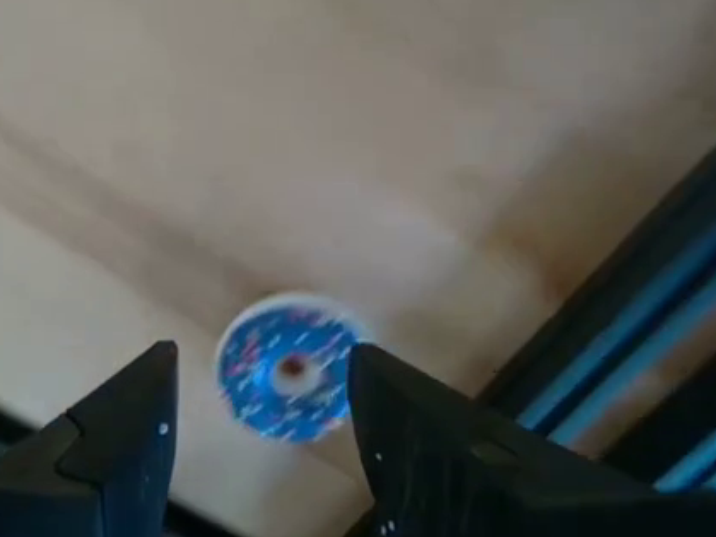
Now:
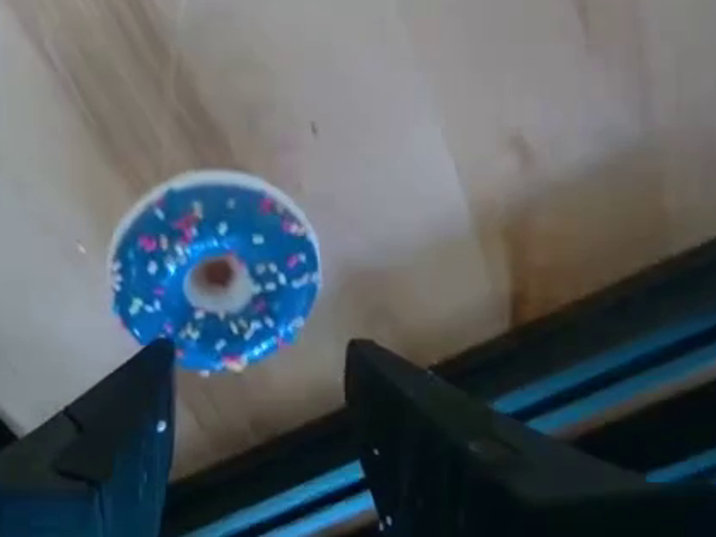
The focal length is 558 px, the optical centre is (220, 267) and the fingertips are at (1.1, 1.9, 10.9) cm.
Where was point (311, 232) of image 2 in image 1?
[340, 312]
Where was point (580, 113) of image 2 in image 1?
[504, 136]
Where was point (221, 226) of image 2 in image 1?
[273, 340]
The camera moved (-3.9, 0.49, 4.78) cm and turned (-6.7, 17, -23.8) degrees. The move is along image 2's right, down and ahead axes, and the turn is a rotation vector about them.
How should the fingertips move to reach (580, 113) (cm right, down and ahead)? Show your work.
Match in image 1: (504, 136)
Lens distortion: small
Corrected for the turn = (504, 136) rotated by (6.7, -17, 23.8) degrees = (364, 169)
Disparity in x = 364 - 580 = -216 px
Pixels from centre = 364 - 220 = 144 px
Depth = (focal length · move right - pixels from centre · move ahead) / disparity = (558 · (-3.9) - 144 · 4.78) / (-216) = (-2176.2 - 688.32) / (-216) = -2864.52 / (-216) = 13.3 cm
Right of the camera = (x - centre x) · depth / focal length = (580 - 220) · 13.3 / 558 = 8.6 cm
Down from the camera = (y - centre y) · depth / focal length = (113 - 267) · 13.3 / 558 = -3.7 cm
Offset = (right, down, depth) - fingertips = (8.6, -3.7, 13.3) - (1.1, 1.9, 10.9) = (7.5, -5.6, 2.4) cm
Between the fingers? no
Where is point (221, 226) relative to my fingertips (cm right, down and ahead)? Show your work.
Match in image 1: (273, 340)
Lens distortion: small
Corrected for the turn = (273, 340) rotated by (6.7, -17, 23.8) degrees = (89, 257)
Disparity in x = 89 - 221 = -132 px
Pixels from centre = 89 - 220 = -131 px
Depth = (focal length · move right - pixels from centre · move ahead) / disparity = (558 · (-3.9) - (-131) · 4.78) / (-132) = (-2176.2 - (-626.18)) / (-132) = -1550.02 / (-132) = 11.7 cm
Right of the camera = (x - centre x) · depth / focal length = (221 - 220) · 11.7 / 558 = 0.0 cm
Down from the camera = (y - centre y) · depth / focal length = (226 - 267) · 11.7 / 558 = -0.9 cm
Offset = (right, down, depth) - fingertips = (0.0, -0.9, 11.7) - (1.1, 1.9, 10.9) = (-1.1, -2.8, 0.8) cm
Between the fingers? no
